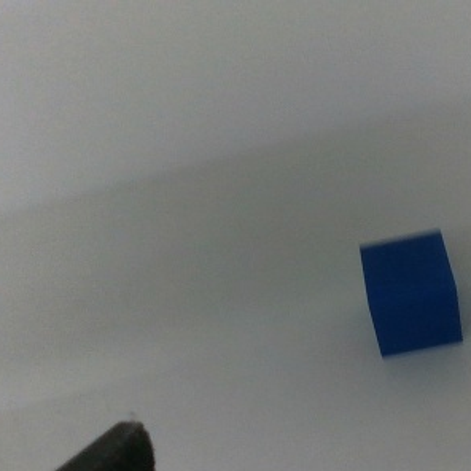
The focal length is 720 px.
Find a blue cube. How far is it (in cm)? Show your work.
Position in the image: (406, 264)
Endpoints: (401, 239), (422, 347)
Size in the image = sqrt((422 - 401)**2 + (347 - 239)**2) = 110 px
Real size ~ 6.4 cm
Distance = focal length * real size / size in the image = 720 * 6.4 / 110 = 41.9 cm
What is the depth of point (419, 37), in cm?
56.5
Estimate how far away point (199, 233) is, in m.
0.54
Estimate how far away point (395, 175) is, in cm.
54.1
